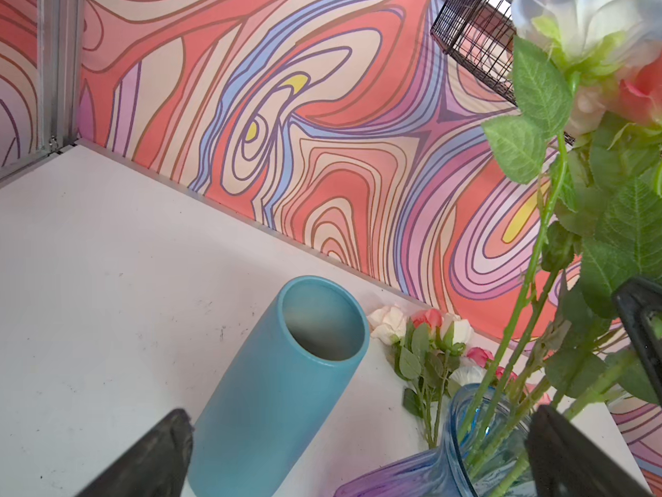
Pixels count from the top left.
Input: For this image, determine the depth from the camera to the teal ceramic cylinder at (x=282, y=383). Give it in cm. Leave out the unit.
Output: 22.7
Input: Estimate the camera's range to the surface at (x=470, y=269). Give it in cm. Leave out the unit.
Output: 66.4
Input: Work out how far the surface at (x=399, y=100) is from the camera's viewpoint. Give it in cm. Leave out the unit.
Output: 51.4
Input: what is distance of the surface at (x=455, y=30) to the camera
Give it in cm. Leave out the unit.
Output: 44.8
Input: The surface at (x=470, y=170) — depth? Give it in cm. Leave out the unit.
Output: 55.9
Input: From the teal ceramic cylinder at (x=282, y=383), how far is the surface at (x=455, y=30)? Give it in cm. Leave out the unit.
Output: 46.6
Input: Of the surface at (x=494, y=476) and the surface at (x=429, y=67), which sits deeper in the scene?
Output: surface at (x=429, y=67)
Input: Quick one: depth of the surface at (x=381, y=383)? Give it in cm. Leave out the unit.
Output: 50.4
